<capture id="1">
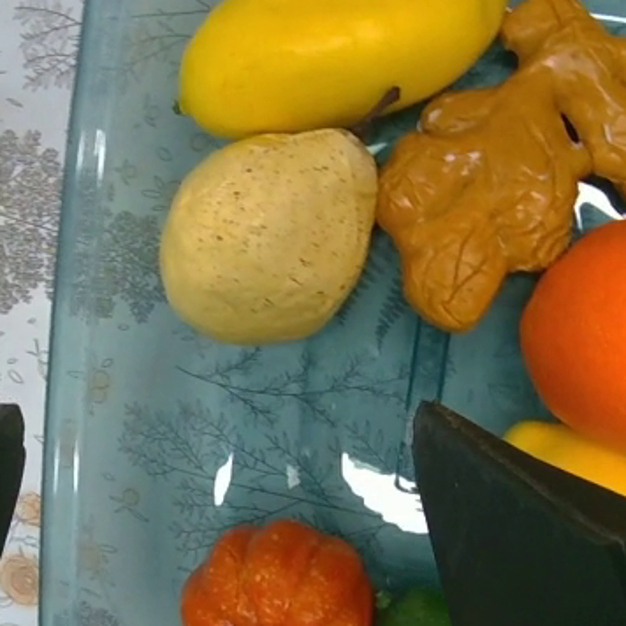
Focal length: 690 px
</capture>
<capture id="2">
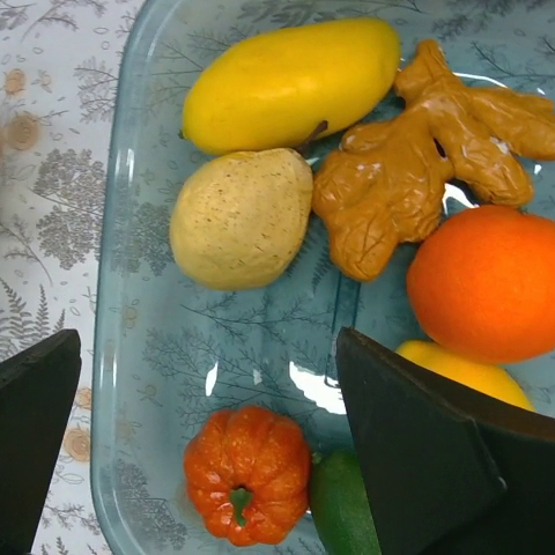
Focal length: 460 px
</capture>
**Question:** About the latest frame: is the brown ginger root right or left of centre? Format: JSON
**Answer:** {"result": "right"}

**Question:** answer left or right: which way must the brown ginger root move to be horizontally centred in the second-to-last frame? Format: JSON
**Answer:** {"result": "left"}

